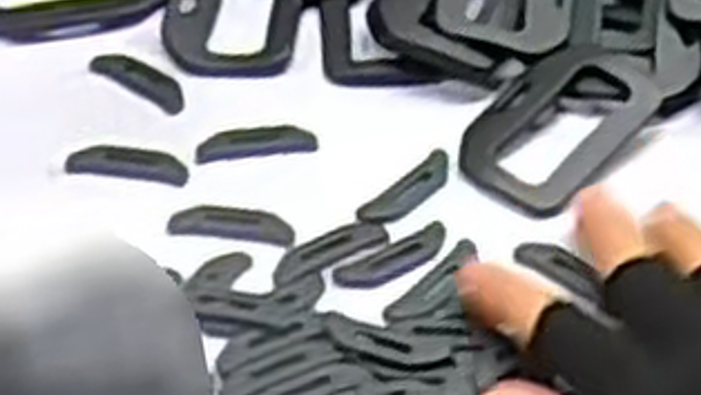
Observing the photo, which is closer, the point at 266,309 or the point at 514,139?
the point at 266,309

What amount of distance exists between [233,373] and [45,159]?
104 mm

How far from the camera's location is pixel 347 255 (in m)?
0.454

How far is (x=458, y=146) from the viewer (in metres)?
0.483

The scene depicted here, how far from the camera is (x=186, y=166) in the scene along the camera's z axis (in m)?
0.483

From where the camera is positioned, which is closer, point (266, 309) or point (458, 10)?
point (266, 309)

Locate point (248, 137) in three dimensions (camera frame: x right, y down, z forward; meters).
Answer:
(-0.030, -0.018, 0.492)

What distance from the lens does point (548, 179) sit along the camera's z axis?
47.0 centimetres

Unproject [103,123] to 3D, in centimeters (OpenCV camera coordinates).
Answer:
(-7.4, -2.2, 49.8)

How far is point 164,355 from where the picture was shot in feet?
1.409

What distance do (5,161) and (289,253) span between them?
0.305 ft

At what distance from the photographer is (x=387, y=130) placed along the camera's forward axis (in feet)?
1.613

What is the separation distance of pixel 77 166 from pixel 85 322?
62 millimetres

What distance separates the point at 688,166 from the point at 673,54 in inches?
1.73

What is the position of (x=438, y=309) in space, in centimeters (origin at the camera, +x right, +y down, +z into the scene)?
(2.4, 3.0, 43.7)

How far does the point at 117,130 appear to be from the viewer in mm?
495

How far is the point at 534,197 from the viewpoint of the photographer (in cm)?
46.7

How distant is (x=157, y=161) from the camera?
19.06 inches

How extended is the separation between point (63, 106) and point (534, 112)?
0.470 ft

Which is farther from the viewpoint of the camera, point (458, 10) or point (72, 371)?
point (458, 10)

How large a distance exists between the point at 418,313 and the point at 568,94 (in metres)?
0.101
